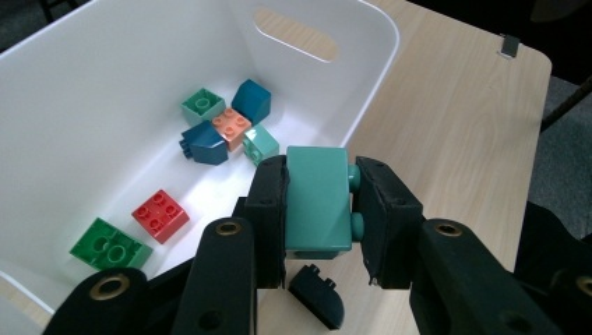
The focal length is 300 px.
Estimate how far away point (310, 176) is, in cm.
8.6
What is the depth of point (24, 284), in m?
0.167
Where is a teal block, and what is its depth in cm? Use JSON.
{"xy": [317, 200], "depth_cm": 8.3}
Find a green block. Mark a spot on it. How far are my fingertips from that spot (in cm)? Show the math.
Where the fingertips would meet: pixel (321, 187), depth ≈ 11.4 cm
Green block: pixel (111, 246), depth ≈ 23.3 cm
Forward = object depth - fingertip depth = 23.3 - 11.4 = 11.9 cm
Right of the fingertips ≈ -15.3 cm
Down from the fingertips ≈ 5.4 cm
Distance = sqrt(forward^2 + right^2 + down^2) = sqrt(11.9^2 + (-15.3)^2 + 5.4^2) = 20.1 cm
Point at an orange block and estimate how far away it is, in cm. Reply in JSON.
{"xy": [232, 127], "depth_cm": 29.5}
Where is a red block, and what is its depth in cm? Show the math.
Pixel: (161, 214)
Edge pixels: (146, 229), (176, 202)
Size in pixels = sqrt((176 - 146)^2 + (229 - 202)^2) = 40 px
True size ≈ 3.1 cm
Distance from the camera = focal length * true size / size in pixels = 300 * 3.1 / 40 = 23.2 cm
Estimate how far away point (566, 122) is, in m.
1.221
